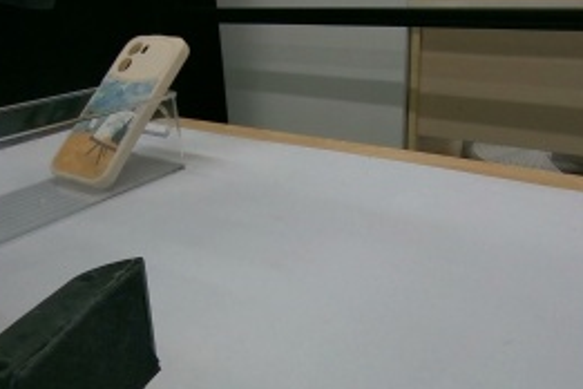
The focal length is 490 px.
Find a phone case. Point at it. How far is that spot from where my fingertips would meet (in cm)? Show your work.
Where the fingertips would meet: at (370, 273), depth: about 11.2 cm
Phone case: at (94, 150), depth: about 43.5 cm
Ahead = object depth - fingertip depth = 43.5 - 11.2 = 32.3 cm
Right of the fingertips: about -22.2 cm
Down from the fingertips: about -9.1 cm
Straight-line distance = sqrt(ahead^2 + right^2 + down^2) = sqrt(32.3^2 + (-22.2)^2 + (-9.1)^2) = 40.2 cm
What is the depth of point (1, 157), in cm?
40.7
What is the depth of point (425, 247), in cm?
33.2
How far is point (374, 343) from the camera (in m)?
0.249
